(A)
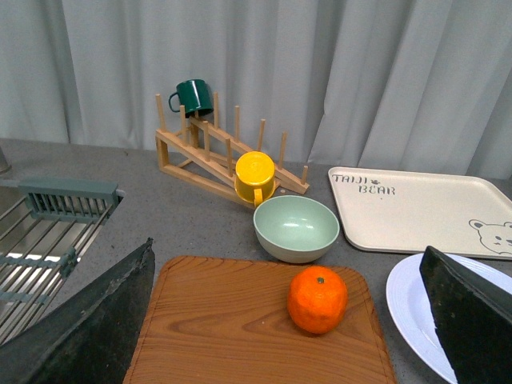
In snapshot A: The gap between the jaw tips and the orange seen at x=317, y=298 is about 28.6 centimetres.
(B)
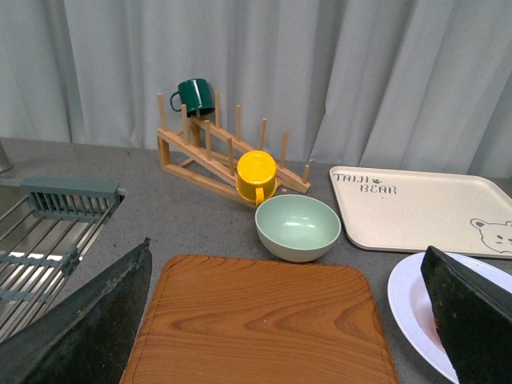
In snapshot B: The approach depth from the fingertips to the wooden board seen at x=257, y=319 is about 19.7 centimetres.
